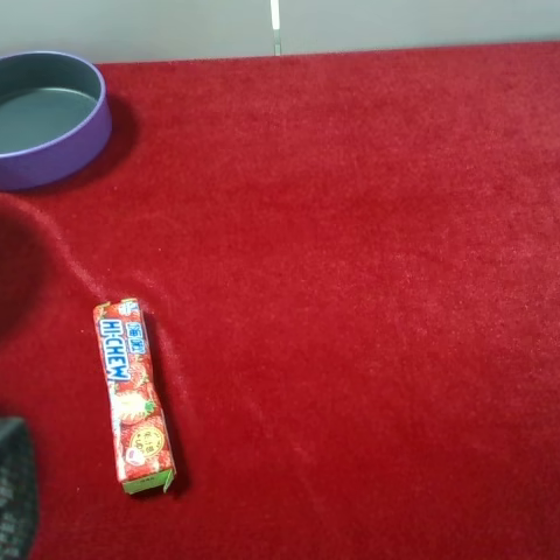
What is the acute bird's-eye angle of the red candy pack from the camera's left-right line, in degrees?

74

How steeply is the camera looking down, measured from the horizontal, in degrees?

49

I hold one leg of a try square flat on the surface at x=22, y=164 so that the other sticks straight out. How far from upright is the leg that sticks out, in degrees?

86

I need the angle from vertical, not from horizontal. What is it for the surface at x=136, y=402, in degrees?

89

